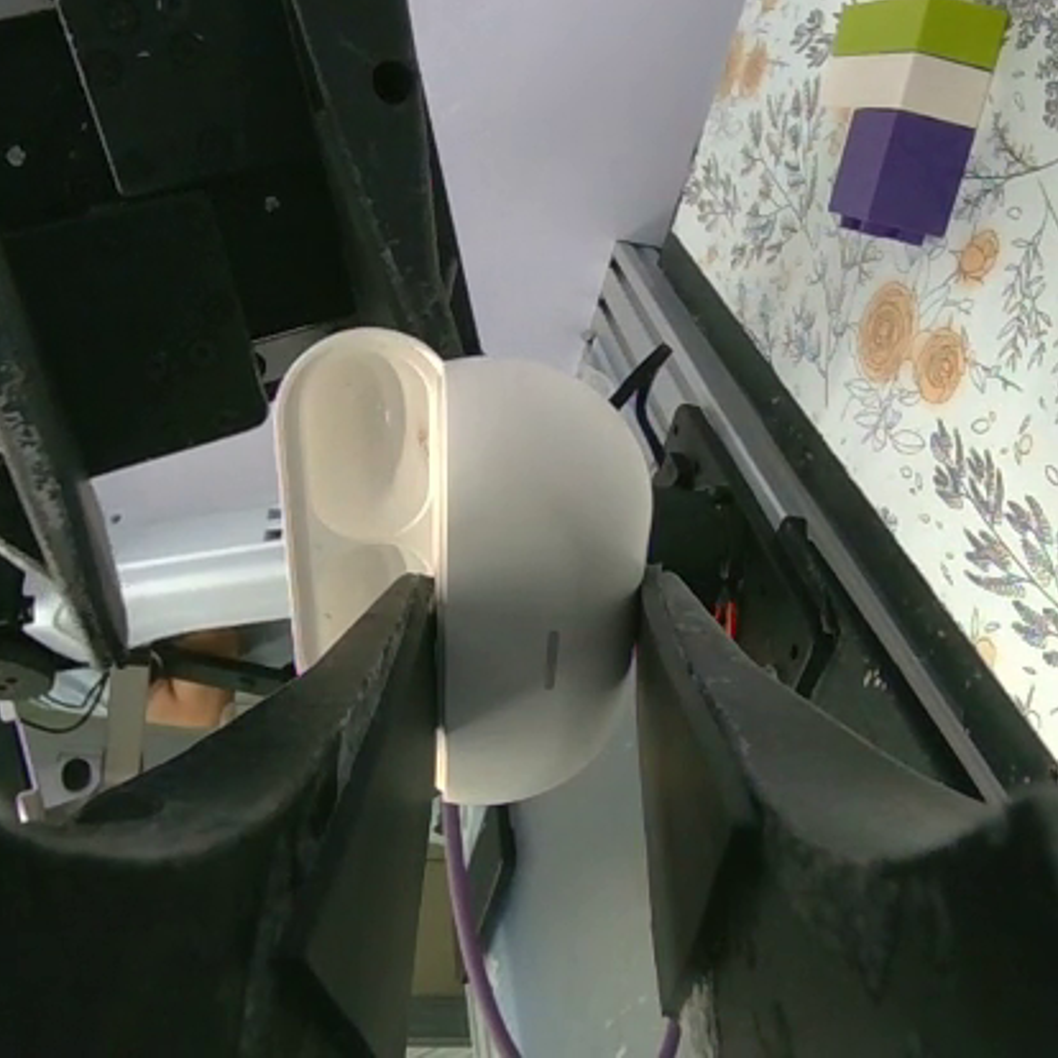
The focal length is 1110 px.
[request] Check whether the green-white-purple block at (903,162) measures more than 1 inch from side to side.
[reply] yes
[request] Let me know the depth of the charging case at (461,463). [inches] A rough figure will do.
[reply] ~5 inches
